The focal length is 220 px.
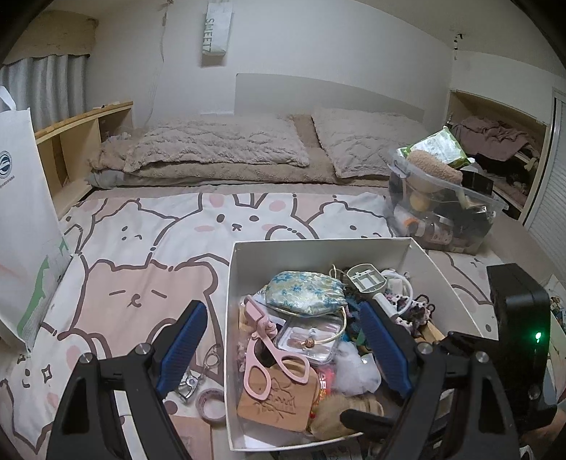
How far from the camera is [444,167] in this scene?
397 millimetres

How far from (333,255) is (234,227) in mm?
272

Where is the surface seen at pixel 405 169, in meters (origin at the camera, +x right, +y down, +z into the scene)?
(0.305, -0.155, 0.480)

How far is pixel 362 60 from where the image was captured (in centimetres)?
90.5

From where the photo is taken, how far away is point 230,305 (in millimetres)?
239

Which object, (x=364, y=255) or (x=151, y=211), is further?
(x=151, y=211)

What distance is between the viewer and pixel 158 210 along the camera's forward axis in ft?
1.79

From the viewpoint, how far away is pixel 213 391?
8.12 inches

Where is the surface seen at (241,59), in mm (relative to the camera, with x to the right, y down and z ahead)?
(-201, -846, 844)

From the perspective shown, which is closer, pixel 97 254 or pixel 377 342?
pixel 377 342

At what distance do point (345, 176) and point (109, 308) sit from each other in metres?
0.82

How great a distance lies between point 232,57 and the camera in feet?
2.72

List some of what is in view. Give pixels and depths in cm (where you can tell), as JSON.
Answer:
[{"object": "white box", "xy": [229, 321], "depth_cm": 21.0}, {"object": "bed", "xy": [146, 248], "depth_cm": 42.6}, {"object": "floral pouch", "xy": [307, 291], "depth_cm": 27.1}, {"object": "white paper bag", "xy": [19, 220]}, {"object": "pink eyelash curler", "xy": [251, 364], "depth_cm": 20.5}, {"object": "metal eyelash curler", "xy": [196, 375], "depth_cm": 23.6}]

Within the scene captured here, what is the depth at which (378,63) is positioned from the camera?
91.4 centimetres

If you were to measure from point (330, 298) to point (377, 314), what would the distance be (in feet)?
0.58

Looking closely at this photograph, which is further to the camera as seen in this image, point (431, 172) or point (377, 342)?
point (431, 172)

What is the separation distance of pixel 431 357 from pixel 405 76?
1509 mm

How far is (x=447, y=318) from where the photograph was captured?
246 mm
